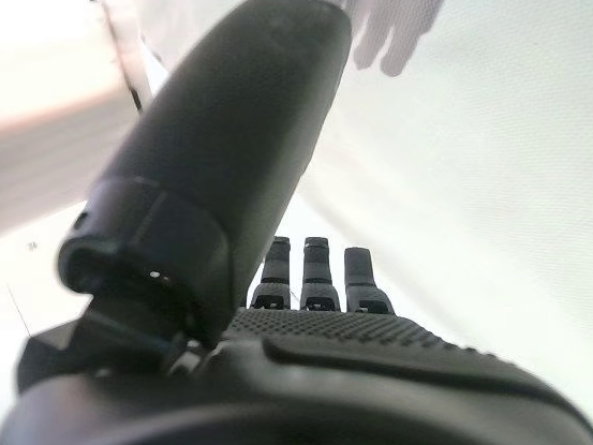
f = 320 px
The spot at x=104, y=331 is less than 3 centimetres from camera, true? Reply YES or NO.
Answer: NO
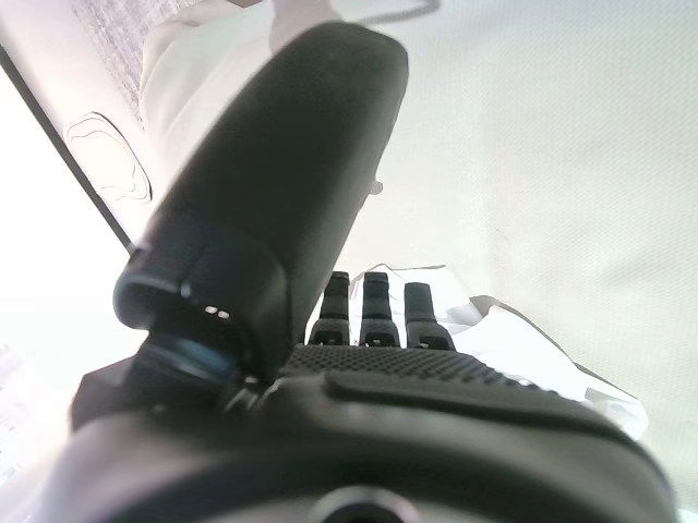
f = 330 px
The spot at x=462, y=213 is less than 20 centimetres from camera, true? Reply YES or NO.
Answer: NO
